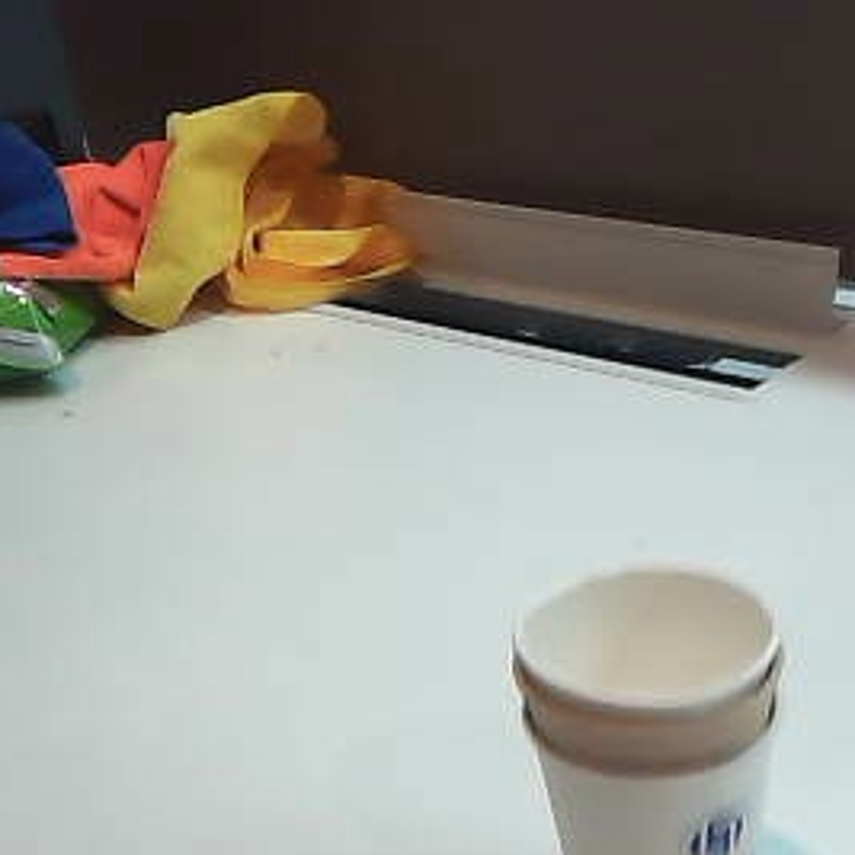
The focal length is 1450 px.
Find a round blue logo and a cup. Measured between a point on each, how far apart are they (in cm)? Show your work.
Round blue logo: at (715, 837), depth ≈ 41.3 cm
Cup: at (651, 664), depth ≈ 45.3 cm
Gap across the image ≈ 4.9 cm
Depth gap = 45.3 − 41.3 = 4.0 cm
Distance = √(gap across the image² + depth gap²) = √(4.9² + 4.0²) = 6.3 cm
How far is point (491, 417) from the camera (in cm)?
82.9
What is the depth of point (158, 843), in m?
0.526
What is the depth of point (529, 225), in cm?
99.1
